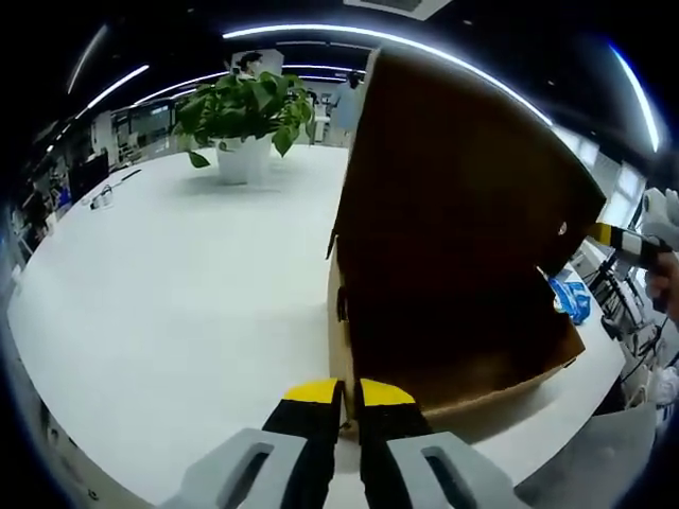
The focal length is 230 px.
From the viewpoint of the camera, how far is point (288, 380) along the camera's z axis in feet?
0.608

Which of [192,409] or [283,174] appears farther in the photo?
[283,174]

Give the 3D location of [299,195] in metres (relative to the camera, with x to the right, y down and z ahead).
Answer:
(-0.111, -0.178, 0.462)

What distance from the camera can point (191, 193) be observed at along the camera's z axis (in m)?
0.427

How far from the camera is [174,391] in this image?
0.471 feet

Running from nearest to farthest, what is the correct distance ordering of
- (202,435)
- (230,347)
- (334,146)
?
1. (202,435)
2. (230,347)
3. (334,146)

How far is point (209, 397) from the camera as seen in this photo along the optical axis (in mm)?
153

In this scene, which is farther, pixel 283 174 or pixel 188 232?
pixel 283 174

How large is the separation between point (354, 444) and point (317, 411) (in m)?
0.116

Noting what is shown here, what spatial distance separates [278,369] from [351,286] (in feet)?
0.354

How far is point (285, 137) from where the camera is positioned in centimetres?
38.9

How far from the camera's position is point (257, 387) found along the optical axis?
0.568 feet

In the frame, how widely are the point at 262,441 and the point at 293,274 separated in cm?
24.6

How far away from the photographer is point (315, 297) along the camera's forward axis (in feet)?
0.865

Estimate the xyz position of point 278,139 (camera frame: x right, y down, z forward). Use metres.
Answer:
(-0.147, -0.283, 0.382)

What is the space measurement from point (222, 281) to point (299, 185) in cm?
34.8

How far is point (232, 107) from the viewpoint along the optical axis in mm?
307
